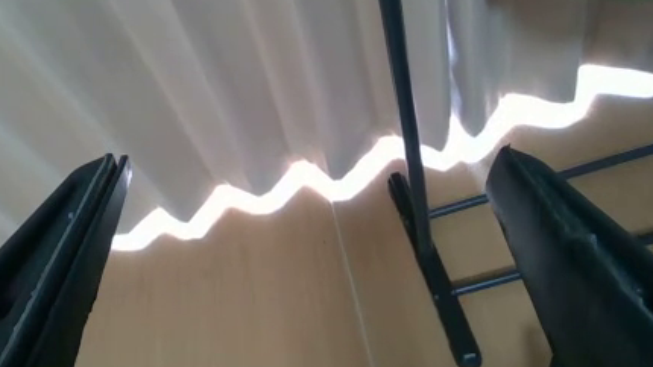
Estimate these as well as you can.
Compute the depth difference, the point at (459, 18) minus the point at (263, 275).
-17.8 centimeters
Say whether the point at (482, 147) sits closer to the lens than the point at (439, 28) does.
nope
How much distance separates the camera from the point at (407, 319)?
89.7 centimeters
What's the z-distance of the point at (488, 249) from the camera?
94.3 centimeters
